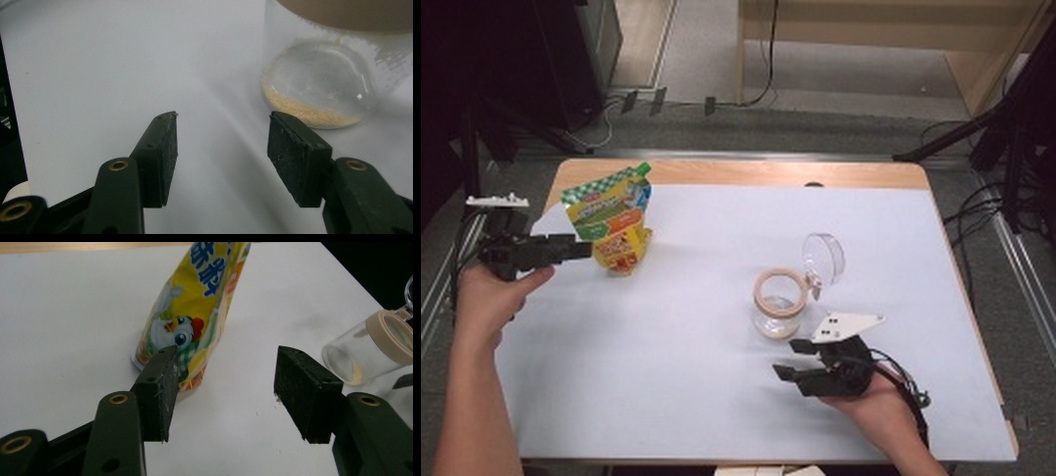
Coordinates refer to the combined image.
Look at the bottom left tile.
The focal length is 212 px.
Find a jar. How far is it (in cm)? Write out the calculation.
Position in the image: (370, 346)
Edge pixels: (367, 318), (404, 365)
Span in the image = √((404 − 367)² + (365 − 318)²) = 60 px
Actual span ≈ 7.3 cm
Distance = focal length × actual span / span in the image = 212 × 7.3 / 60 = 25.8 cm
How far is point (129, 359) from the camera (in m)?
0.212
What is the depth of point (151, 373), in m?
0.079
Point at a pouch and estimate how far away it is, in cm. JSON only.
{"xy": [196, 315], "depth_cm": 14.8}
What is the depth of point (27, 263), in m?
0.222
